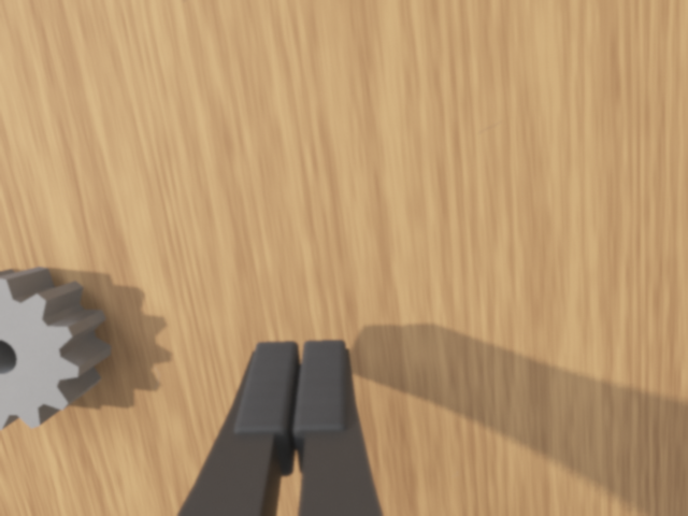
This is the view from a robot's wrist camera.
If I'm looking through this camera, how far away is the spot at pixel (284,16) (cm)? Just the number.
8.4

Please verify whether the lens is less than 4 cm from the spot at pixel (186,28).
no

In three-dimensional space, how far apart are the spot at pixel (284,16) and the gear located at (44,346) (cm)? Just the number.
8.6

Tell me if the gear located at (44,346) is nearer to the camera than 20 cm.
yes

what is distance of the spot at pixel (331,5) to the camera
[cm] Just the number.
8.3

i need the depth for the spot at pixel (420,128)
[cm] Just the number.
8.7

